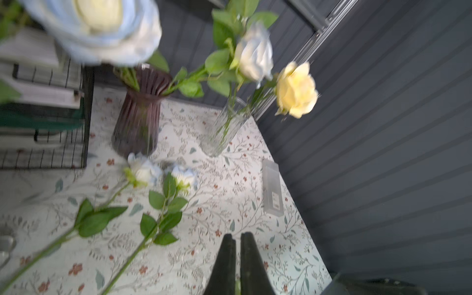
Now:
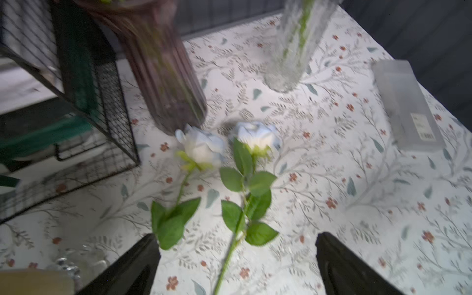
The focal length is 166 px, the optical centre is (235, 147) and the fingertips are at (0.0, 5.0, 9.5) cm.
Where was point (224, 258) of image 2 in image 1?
[130, 256]
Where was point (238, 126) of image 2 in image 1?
[174, 165]
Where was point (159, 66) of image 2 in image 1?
[138, 110]
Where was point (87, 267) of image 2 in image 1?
out of view
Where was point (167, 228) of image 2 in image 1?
[94, 219]
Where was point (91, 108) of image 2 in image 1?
[80, 118]
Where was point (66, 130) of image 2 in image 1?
[56, 125]
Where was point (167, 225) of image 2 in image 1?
[94, 217]
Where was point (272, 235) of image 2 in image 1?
[173, 241]
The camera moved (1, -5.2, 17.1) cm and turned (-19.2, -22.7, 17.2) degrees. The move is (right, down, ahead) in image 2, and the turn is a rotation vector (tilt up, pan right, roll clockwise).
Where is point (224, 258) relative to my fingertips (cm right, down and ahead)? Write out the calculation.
Match in image 1: (130, 256)
Lens distortion: small
Without the rotation = (130, 256) rotated by (19.2, 22.7, -17.2) degrees = (234, 192)
Disparity in y = 192 - 258 = -66 px
Pixels from centre = 192 - 147 = 45 px
Depth = (focal length * move down - pixels from centre * move ahead) / disparity = (166 * (-5.2) - 45 * 17.1) / (-66) = (-863.2 - 769.5) / (-66) = -1632.7 / (-66) = 24.7 cm
Right of the camera: about -1.6 cm
Down from the camera: about 15.6 cm
Offset = (right, down, depth) - fingertips = (-1.6, 15.6, 24.7) - (0.0, 5.0, 9.5) = (-1.6, 10.6, 15.2) cm
Would closing now pinch that exact spot? no
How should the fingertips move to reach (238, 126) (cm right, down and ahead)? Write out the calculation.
Match in image 1: (174, 165)
Lens distortion: small, but non-square pixels can throw off triangulation
Depth by eye: about 27.7 cm
Right of the camera: about 0.4 cm
Down from the camera: about -3.3 cm
Offset = (right, down, depth) - fingertips = (0.4, -3.3, 27.7) - (0.0, 5.0, 9.5) = (0.4, -8.3, 18.2) cm
Would closing now pinch that exact spot? no
